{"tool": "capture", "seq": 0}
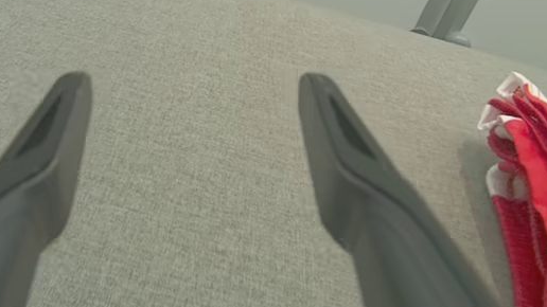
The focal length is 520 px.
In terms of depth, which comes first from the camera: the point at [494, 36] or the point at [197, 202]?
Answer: the point at [197, 202]
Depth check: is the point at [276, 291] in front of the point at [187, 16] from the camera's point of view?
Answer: yes
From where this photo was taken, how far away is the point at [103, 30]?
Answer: 329 mm
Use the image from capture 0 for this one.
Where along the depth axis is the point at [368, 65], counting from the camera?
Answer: 392 mm
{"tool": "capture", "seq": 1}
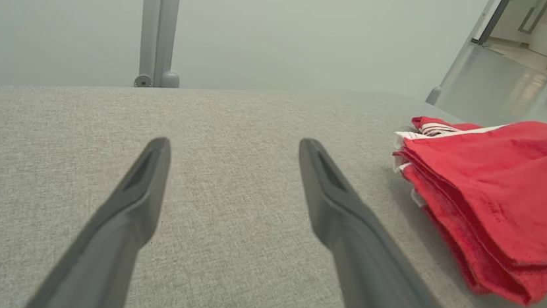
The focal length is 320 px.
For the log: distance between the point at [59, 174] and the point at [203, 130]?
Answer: 136 mm
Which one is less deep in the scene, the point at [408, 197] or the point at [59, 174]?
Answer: the point at [59, 174]
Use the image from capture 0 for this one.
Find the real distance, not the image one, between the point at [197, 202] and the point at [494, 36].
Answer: 720 mm
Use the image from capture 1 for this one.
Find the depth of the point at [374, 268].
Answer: 72 mm
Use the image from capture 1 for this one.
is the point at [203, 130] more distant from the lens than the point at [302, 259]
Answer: yes
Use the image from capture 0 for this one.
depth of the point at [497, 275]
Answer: 272 mm
